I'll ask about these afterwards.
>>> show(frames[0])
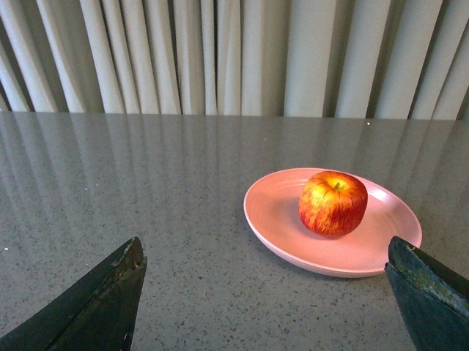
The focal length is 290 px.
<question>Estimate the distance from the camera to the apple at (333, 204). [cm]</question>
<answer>Estimated at 29 centimetres.</answer>
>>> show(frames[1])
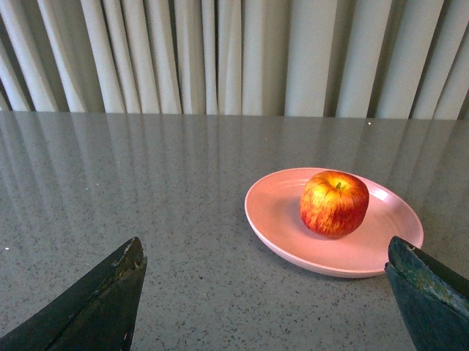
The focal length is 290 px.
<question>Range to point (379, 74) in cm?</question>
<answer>Roughly 69 centimetres.</answer>
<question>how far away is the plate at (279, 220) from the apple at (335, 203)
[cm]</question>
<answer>Somewhere around 8 centimetres.</answer>
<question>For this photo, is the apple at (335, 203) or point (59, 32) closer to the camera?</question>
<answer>The nearer one is the apple at (335, 203).</answer>
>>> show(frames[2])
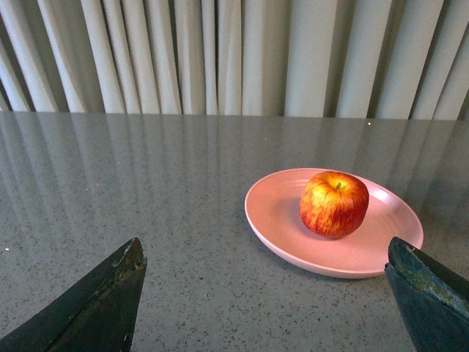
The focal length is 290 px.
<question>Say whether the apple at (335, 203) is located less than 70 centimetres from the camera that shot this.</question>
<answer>Yes</answer>
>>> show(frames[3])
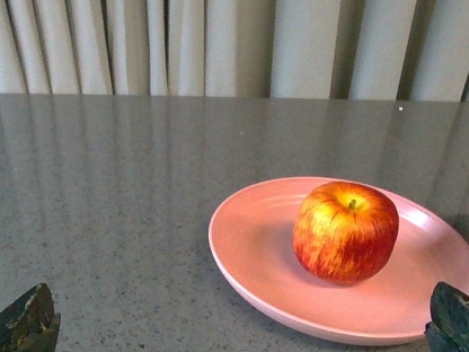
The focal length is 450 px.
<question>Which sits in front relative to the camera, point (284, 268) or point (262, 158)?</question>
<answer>Point (284, 268) is the nearer one.</answer>
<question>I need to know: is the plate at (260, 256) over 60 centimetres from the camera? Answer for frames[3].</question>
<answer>No</answer>
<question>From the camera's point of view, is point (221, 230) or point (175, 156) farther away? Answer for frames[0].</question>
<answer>Looks like point (175, 156).</answer>
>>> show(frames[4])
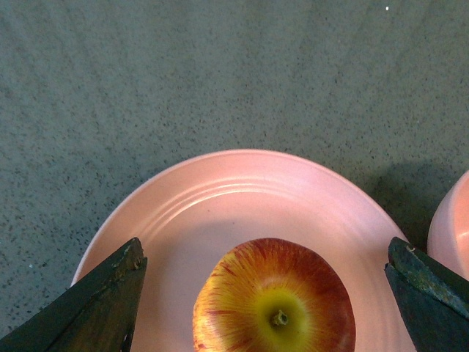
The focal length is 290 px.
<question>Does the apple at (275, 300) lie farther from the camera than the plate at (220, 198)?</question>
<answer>No</answer>
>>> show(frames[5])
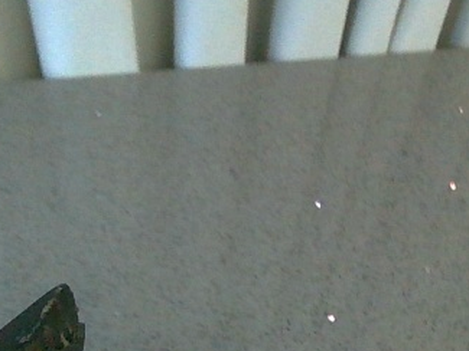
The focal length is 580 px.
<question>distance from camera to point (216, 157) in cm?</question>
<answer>Close to 49 centimetres.</answer>
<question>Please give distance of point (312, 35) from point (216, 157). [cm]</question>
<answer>~19 centimetres</answer>
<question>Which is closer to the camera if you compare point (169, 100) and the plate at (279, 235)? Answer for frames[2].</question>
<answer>The plate at (279, 235) is closer to the camera.</answer>
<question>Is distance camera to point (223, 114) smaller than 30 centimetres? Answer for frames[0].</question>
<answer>No</answer>
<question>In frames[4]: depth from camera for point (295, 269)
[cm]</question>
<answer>It's about 12 centimetres away.</answer>
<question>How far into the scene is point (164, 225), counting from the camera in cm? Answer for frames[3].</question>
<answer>The depth is 40 centimetres.</answer>
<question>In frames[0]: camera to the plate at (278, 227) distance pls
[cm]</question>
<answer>The depth is 34 centimetres.</answer>
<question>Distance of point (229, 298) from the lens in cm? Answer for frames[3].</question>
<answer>Its depth is about 32 centimetres.</answer>
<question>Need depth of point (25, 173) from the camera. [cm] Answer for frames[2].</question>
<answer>Point (25, 173) sits about 46 centimetres away.</answer>
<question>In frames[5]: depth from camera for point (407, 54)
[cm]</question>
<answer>Roughly 65 centimetres.</answer>
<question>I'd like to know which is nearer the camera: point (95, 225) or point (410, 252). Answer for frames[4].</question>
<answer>The nearer one is point (410, 252).</answer>
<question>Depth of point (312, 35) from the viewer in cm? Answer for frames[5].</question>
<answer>The depth is 59 centimetres.</answer>
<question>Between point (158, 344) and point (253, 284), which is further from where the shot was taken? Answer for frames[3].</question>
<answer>Point (253, 284), it's more distant.</answer>
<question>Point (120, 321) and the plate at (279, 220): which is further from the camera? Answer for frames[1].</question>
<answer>My answer is the plate at (279, 220).</answer>
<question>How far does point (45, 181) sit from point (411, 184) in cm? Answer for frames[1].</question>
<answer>56 centimetres or so.</answer>
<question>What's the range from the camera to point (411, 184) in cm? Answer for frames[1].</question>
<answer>45 centimetres.</answer>
